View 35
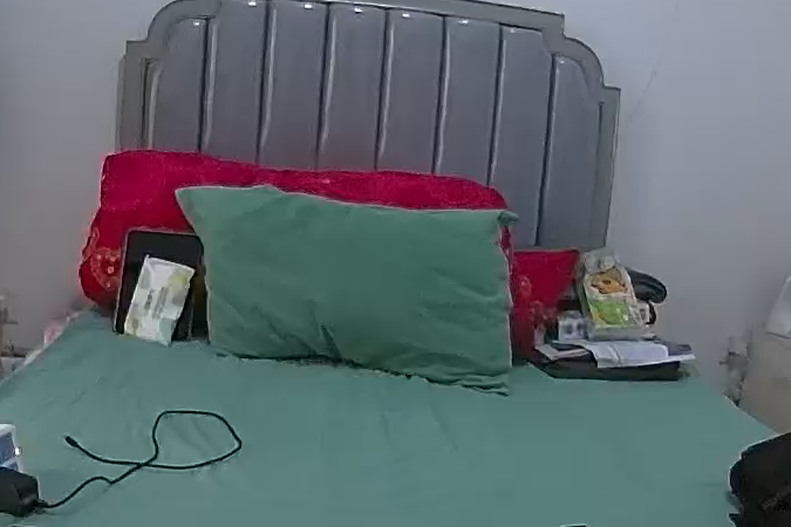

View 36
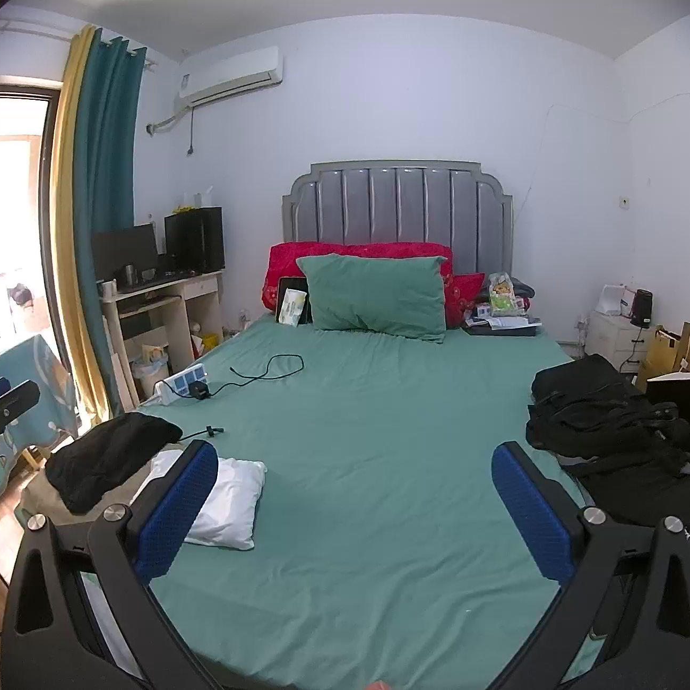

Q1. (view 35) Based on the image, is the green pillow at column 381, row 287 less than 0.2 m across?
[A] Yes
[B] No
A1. B

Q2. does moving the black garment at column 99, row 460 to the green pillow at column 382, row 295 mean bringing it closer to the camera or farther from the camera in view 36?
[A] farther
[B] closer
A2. A

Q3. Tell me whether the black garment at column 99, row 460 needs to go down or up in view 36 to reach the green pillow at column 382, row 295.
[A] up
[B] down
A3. A

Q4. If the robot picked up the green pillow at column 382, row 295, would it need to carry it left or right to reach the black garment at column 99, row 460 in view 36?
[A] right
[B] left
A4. B

